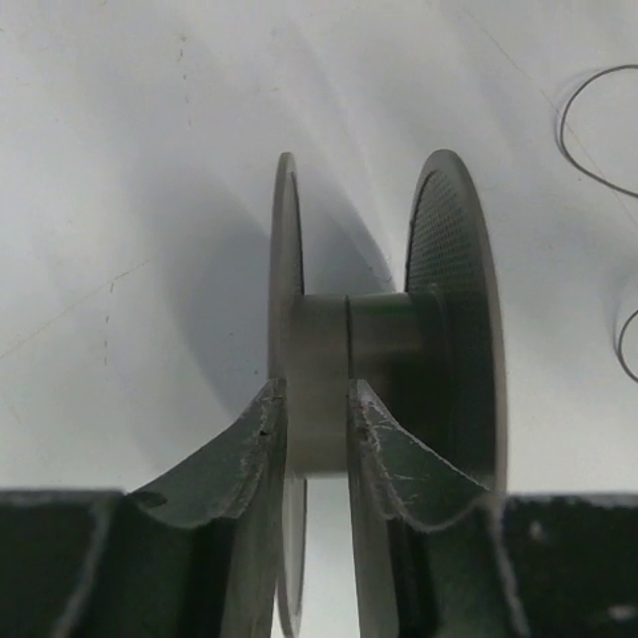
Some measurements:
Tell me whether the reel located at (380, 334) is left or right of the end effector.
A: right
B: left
A
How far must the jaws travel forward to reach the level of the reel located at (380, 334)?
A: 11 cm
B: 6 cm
B
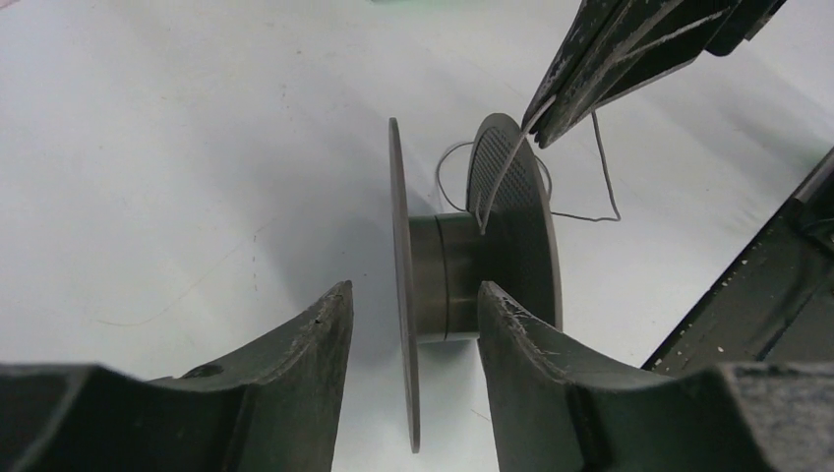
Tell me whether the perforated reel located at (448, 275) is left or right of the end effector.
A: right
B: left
A
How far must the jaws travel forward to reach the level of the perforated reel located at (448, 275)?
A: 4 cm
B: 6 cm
B
